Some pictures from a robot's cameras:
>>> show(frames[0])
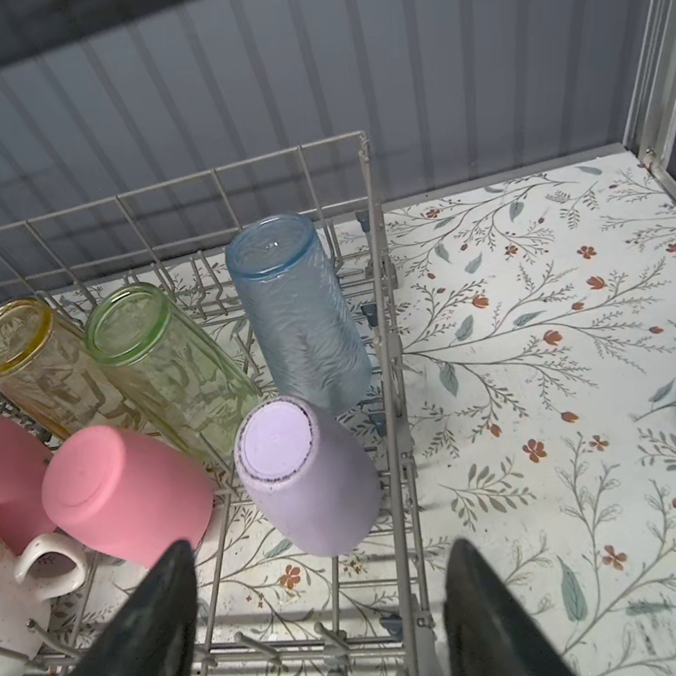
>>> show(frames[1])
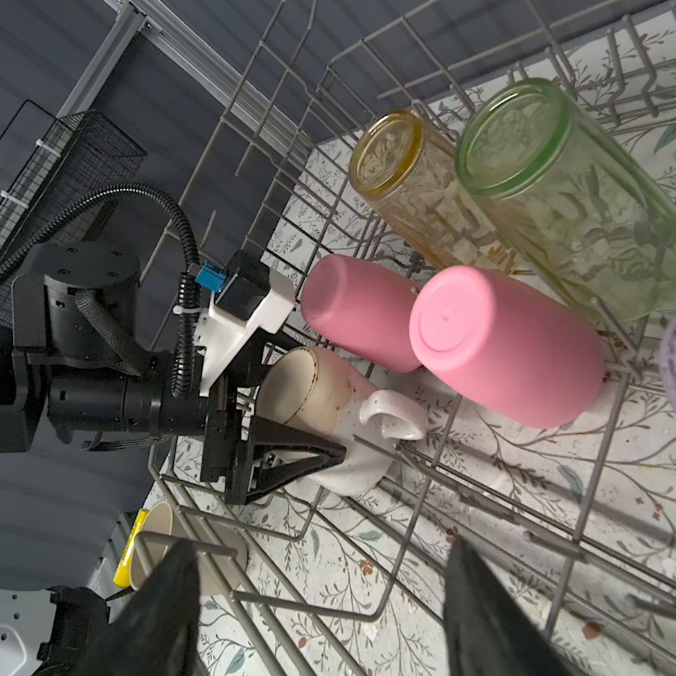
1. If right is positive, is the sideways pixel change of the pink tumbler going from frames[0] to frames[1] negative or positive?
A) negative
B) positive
B) positive
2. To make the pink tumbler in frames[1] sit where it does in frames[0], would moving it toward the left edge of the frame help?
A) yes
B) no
A) yes
